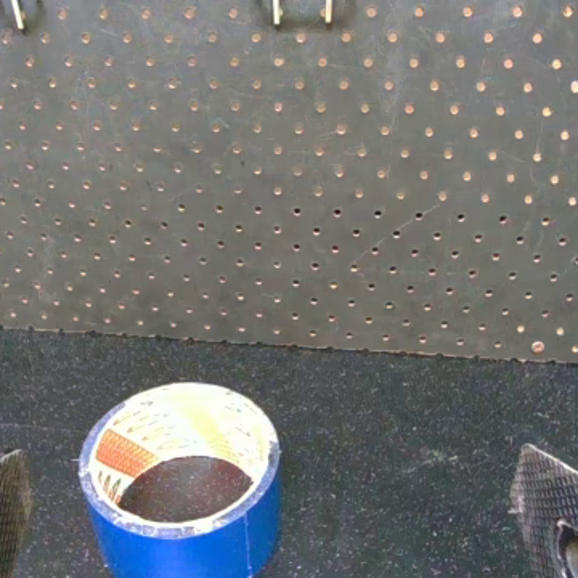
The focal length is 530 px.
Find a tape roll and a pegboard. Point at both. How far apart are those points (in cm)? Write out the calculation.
Tape roll: at (187, 419), depth ≈ 28.3 cm
Pegboard: at (437, 177), depth ≈ 31.5 cm
Offset across the image ≈ 20.0 cm
Depth offset = 31.5 - 28.3 = 3.2 cm
Distance = sqrt(offset across the image^2 + depth offset^2) = sqrt(20.0^2 + 3.2^2) = 20.3 cm
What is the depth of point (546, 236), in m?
0.32
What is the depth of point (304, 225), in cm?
34.1
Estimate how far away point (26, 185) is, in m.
0.35
